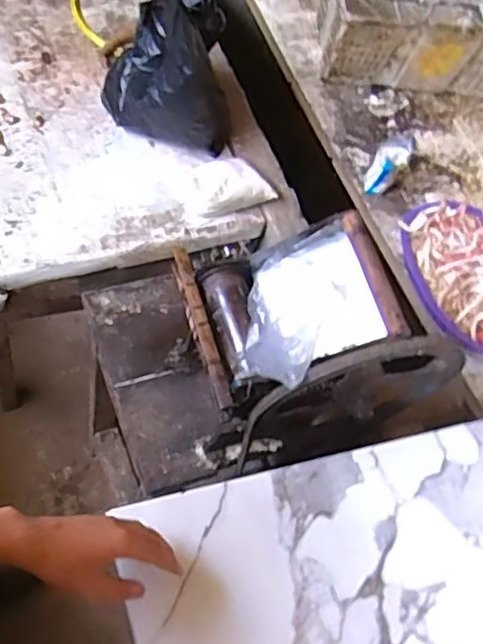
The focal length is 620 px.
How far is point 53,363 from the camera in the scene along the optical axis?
1.529 metres

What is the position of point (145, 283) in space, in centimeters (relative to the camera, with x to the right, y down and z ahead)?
(-16.7, -6.3, 105.8)

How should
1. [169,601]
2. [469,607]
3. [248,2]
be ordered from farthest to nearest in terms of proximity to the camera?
[248,2] > [469,607] > [169,601]

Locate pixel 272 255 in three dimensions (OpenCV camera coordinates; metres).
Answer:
(0.035, -0.083, 0.825)

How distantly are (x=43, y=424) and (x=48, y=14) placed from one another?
3.044 feet

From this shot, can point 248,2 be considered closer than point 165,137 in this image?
No

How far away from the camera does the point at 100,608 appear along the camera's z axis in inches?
50.40

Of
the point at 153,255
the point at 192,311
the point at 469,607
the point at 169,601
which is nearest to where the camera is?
the point at 169,601

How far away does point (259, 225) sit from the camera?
1.206 meters

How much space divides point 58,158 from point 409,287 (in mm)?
684

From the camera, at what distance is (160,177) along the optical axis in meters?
1.169

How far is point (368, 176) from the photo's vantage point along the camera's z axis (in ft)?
4.121

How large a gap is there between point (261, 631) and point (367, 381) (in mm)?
307

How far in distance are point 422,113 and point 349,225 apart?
76.7 cm

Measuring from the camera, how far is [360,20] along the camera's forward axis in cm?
129.5

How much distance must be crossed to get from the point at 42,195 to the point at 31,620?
88.5 centimetres

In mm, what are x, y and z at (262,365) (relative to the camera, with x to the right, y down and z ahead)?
(20, 50, 690)

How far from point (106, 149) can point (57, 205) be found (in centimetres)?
18.1

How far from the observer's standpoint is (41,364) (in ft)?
4.988

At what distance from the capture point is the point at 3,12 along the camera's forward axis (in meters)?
1.328

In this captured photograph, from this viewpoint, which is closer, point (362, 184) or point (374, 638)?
point (374, 638)

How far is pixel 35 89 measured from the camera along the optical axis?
1.240 meters

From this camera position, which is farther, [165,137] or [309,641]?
[165,137]
